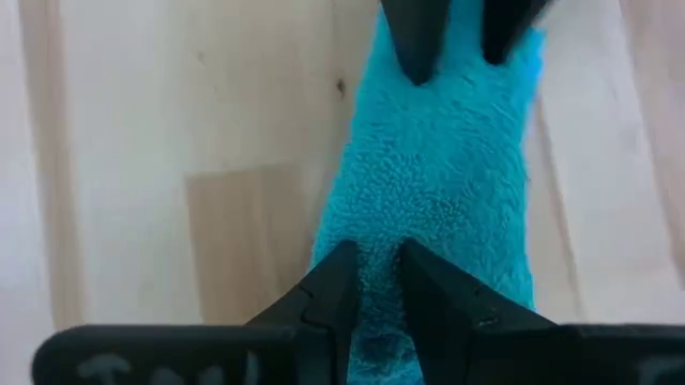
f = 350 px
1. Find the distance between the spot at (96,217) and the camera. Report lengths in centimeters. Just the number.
10.4
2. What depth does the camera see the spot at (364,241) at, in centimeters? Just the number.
10.7
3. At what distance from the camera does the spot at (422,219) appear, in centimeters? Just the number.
10.8
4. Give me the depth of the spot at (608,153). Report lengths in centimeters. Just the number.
12.7
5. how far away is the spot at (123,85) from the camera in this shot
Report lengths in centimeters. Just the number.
10.8
